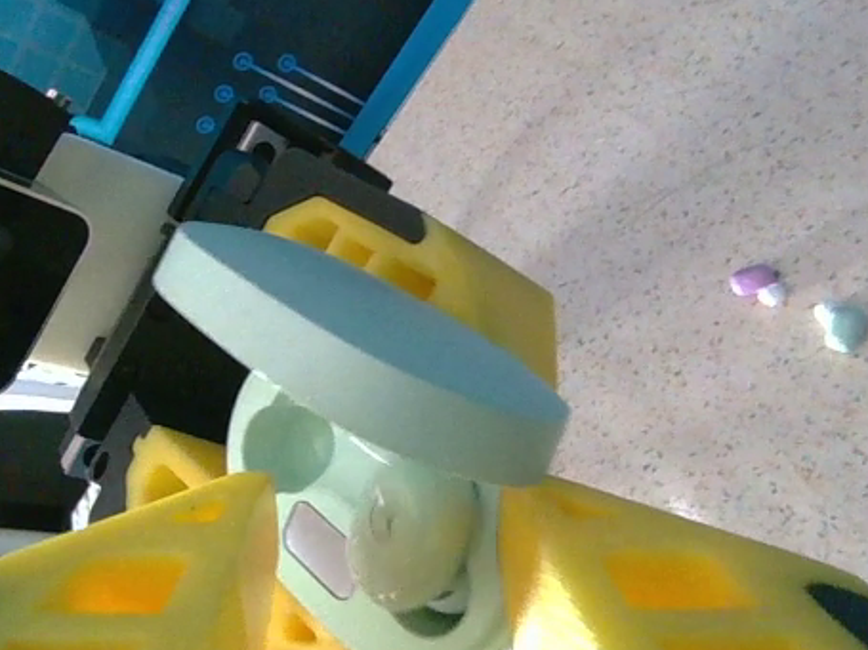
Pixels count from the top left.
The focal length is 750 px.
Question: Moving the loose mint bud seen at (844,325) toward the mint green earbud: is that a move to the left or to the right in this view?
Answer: Left.

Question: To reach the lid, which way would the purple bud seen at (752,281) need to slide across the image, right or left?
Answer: Left.

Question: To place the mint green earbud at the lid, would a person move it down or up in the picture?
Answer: Up.

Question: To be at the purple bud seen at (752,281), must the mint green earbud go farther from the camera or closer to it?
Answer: Farther.

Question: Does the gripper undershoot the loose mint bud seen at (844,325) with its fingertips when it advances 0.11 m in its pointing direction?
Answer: Yes.

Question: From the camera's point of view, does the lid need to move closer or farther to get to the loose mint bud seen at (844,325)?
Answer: Farther.

